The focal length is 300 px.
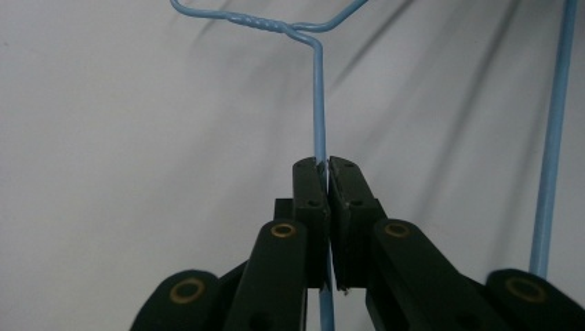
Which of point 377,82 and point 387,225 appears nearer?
point 387,225

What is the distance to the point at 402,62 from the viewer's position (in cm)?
16.9

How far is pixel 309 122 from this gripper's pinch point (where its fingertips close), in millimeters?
64

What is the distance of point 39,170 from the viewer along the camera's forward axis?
195 millimetres

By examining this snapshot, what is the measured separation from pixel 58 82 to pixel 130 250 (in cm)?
14.0

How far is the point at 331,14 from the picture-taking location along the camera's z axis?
0.610 feet

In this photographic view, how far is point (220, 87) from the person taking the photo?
0.611 ft

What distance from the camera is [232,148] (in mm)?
173

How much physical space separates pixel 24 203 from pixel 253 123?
15.7cm

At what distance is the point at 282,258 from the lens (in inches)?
2.51

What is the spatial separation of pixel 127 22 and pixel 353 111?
178mm

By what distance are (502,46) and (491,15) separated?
2.0cm

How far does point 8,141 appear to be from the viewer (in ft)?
0.678

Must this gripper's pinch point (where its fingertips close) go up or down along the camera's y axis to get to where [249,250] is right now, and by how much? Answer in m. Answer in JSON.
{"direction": "down", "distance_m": 0.036}

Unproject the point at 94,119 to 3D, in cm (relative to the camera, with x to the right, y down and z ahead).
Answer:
(-13.2, -3.1, 19.8)

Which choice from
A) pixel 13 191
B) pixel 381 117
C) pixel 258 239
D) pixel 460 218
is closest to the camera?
pixel 258 239

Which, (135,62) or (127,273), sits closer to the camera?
(127,273)

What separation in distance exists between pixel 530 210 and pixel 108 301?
0.218 metres

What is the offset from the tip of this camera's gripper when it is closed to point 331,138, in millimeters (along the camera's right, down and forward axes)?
(12, -22, 51)

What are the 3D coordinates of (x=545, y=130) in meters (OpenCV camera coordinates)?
(0.124, -0.017, 0.145)

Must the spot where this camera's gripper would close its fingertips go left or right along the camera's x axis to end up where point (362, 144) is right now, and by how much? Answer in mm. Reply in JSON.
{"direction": "right", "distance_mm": 27}

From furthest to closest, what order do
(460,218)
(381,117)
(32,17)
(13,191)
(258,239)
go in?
(32,17), (13,191), (381,117), (460,218), (258,239)

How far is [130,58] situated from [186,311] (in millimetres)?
206

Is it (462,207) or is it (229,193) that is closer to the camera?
(462,207)

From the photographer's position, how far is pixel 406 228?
73mm

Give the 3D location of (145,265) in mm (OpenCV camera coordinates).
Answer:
(-81, 55, 164)

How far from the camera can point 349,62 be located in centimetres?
17.5
